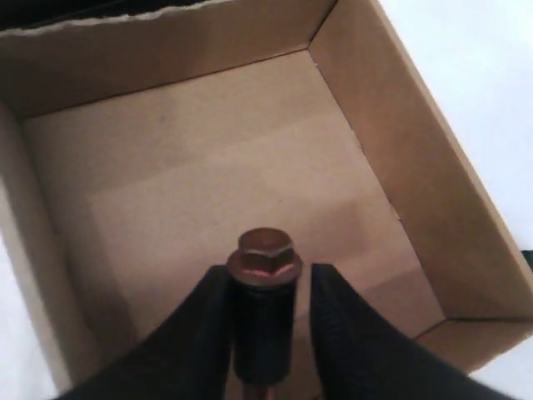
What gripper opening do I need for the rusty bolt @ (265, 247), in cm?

Around 1.3 centimetres

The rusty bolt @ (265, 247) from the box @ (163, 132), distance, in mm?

Around 112 millimetres

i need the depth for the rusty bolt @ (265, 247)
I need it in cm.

Around 10.0 centimetres

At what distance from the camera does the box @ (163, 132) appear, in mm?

Around 193 millimetres

